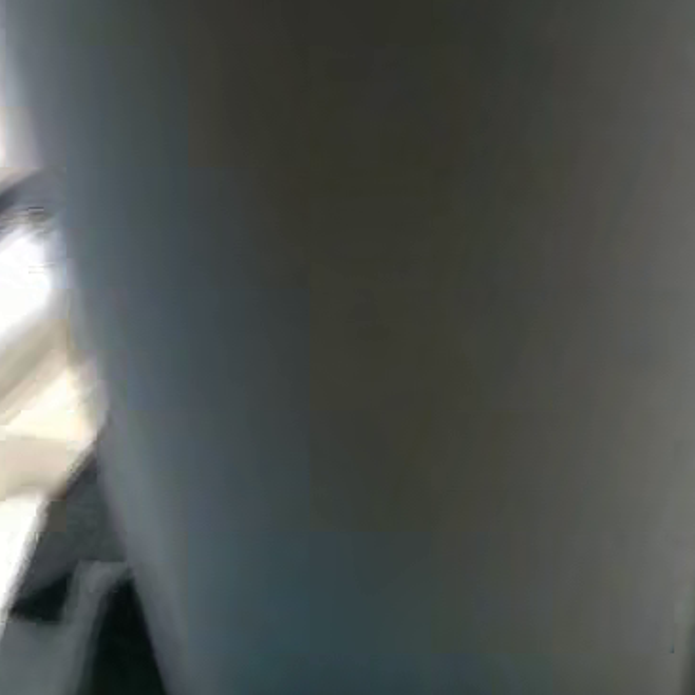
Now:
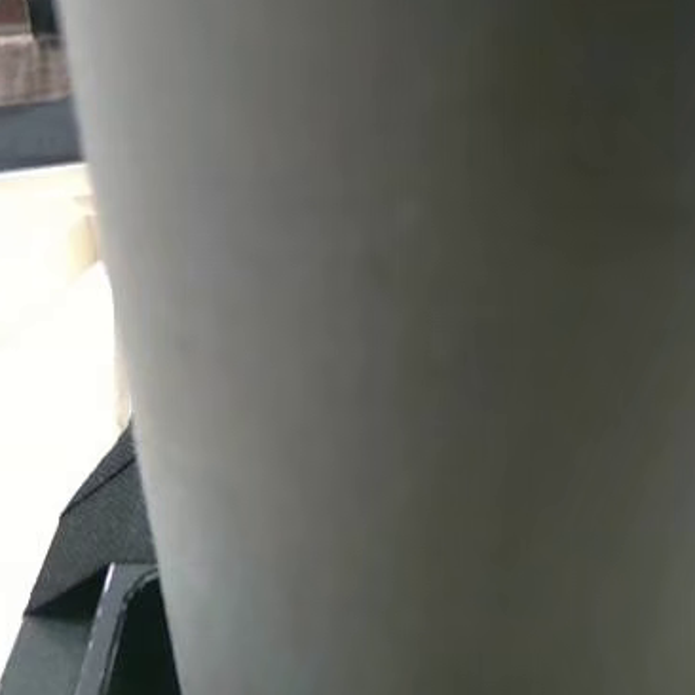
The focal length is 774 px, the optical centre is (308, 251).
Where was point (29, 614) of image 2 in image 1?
on the gripper
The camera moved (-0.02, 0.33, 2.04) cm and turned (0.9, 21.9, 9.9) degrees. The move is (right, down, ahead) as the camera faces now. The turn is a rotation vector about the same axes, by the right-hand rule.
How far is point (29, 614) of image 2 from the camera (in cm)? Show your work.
Match in image 1: it moves with the camera, so can't triangulate
Depth by eye: about 6.7 cm
